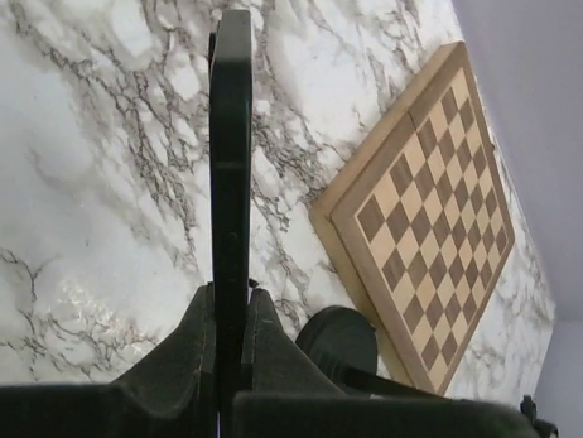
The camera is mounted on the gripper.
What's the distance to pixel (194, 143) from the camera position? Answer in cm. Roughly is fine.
32 centimetres

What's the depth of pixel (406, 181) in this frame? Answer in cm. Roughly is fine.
46 centimetres

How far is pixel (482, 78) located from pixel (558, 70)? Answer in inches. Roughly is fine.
3 inches

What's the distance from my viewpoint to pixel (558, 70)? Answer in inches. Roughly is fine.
23 inches

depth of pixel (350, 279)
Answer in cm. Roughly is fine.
43 centimetres

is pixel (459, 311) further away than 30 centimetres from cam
yes

